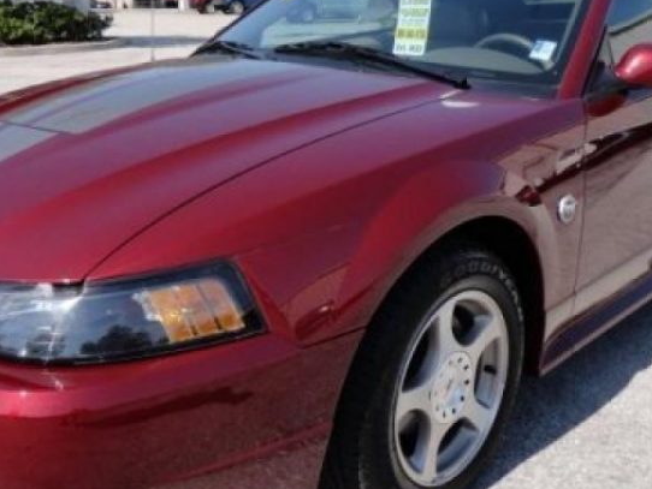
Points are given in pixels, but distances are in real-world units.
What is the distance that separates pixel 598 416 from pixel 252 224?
63.7 inches

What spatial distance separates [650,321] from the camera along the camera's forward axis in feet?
12.0

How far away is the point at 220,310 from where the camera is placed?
1.75 m

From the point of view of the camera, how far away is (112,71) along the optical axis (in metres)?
3.22

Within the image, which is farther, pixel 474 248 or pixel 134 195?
pixel 474 248

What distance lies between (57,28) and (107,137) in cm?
1705

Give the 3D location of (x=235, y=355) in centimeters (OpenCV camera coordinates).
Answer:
(-18, 22, 174)

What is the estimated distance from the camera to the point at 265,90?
8.48 feet

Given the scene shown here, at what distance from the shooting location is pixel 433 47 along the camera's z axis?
287 centimetres

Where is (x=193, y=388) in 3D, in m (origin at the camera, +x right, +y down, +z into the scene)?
(-0.26, 0.28, 1.70)

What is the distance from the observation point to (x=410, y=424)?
2.28 m

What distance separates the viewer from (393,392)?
6.73 ft

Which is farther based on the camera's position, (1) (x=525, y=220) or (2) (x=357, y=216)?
(1) (x=525, y=220)

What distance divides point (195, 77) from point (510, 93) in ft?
3.36

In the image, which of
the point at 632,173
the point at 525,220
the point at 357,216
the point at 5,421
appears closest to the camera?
the point at 5,421

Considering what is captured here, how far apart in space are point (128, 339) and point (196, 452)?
0.28m

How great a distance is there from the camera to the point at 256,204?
185 cm

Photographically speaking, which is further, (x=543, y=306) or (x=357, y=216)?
(x=543, y=306)

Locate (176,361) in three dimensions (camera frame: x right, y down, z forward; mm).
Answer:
(-295, 229, 1696)

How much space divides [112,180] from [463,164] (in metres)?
0.88

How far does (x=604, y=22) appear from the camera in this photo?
278 centimetres

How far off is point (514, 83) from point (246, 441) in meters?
1.43

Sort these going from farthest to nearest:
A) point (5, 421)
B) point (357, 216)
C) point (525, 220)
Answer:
point (525, 220)
point (357, 216)
point (5, 421)
